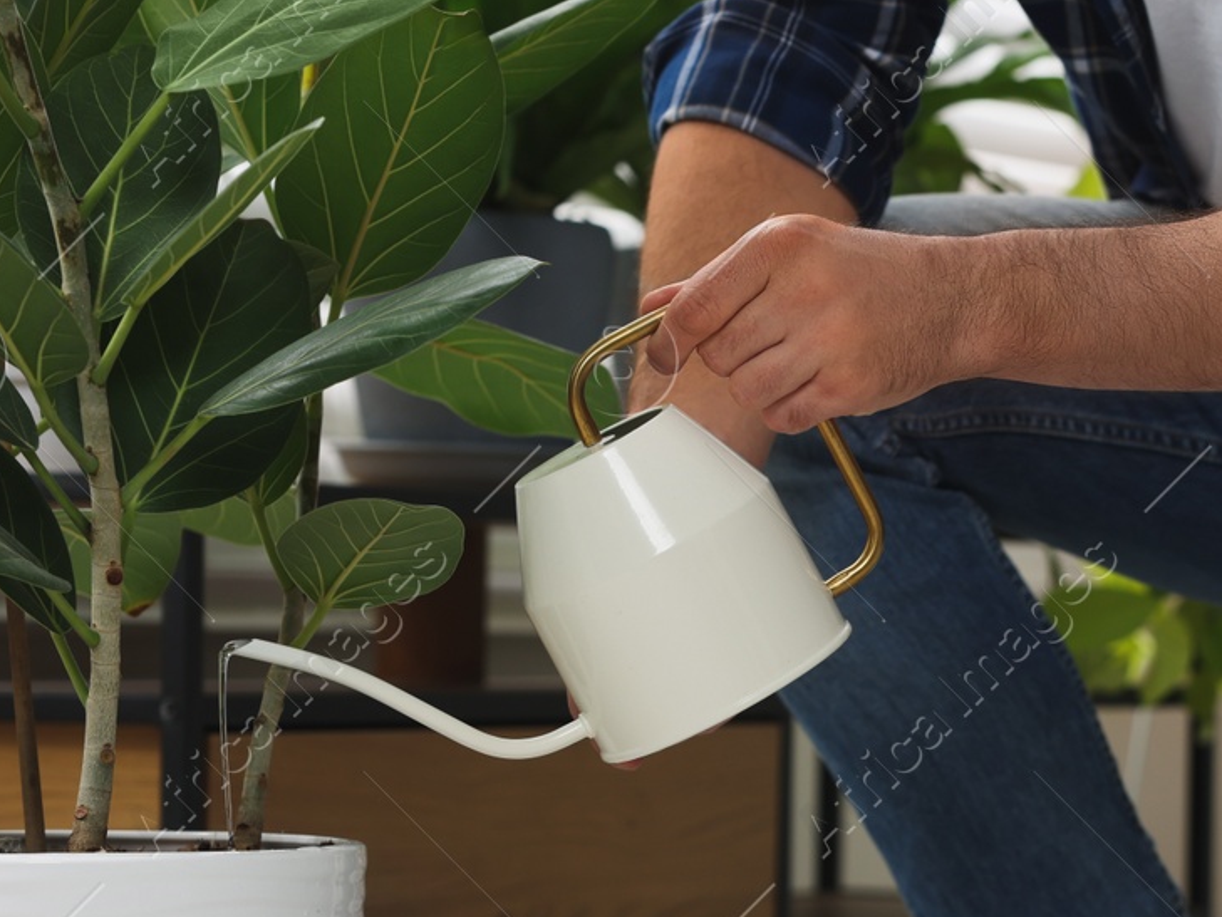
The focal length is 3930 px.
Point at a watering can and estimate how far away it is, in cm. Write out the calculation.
Location: (652, 580)
Edges: (240, 656), (867, 490)
Apparent size = sqrt((867 - 240)**2 + (656 - 490)**2) = 649 px
Actual size ~ 30.1 cm
Depth = focal length * actual size / apparent size = 3930 * 30.1 / 649 = 182.3 cm
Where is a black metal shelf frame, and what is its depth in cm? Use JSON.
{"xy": [186, 812], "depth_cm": 250.9}
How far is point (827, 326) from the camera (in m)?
1.817
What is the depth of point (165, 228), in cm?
190.7
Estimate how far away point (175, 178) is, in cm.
191.7
